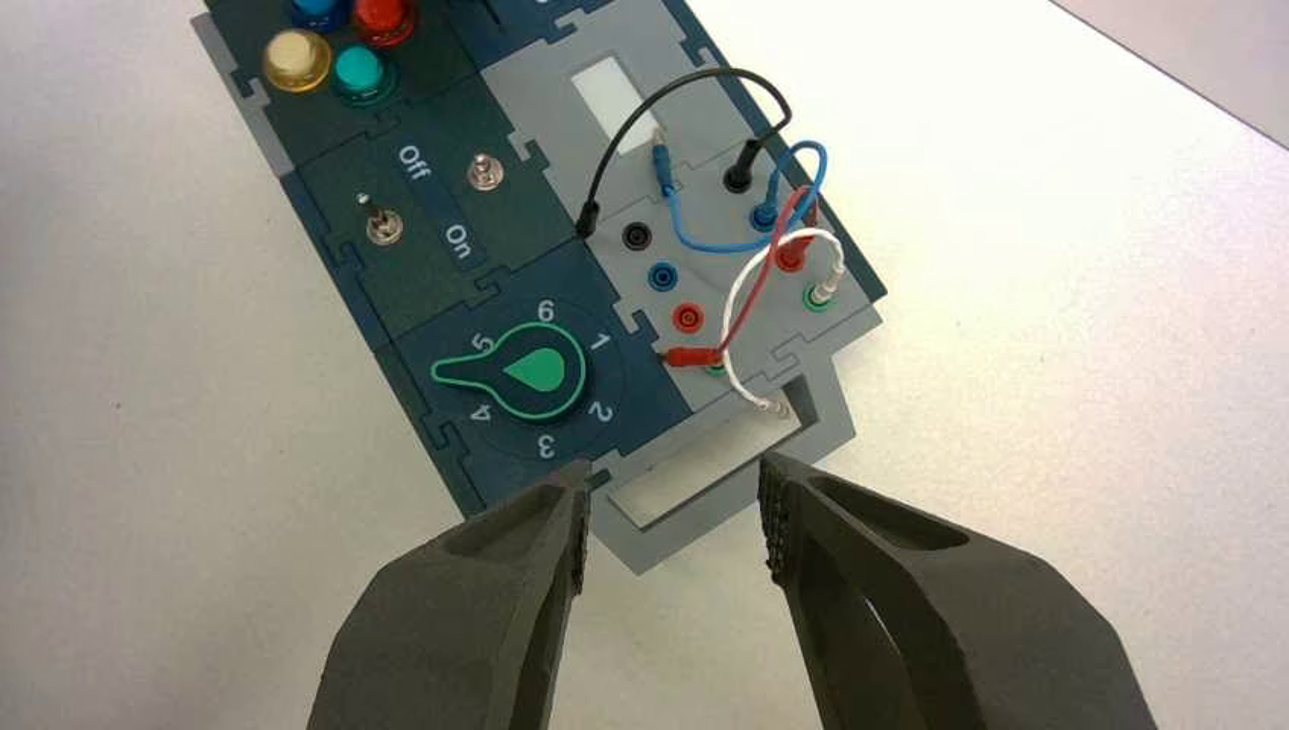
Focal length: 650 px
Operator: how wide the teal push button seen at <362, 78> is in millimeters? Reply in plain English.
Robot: Just about 28 mm.
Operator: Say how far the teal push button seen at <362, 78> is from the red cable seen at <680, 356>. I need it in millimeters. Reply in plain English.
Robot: Close to 203 mm.
